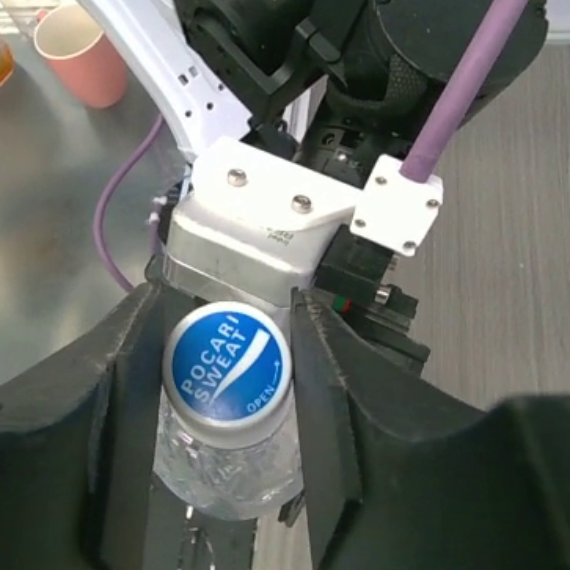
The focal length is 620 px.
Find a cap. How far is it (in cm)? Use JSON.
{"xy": [226, 363], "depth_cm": 13.2}
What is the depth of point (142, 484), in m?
0.113
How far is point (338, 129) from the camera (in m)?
0.253
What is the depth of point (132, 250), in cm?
65.1
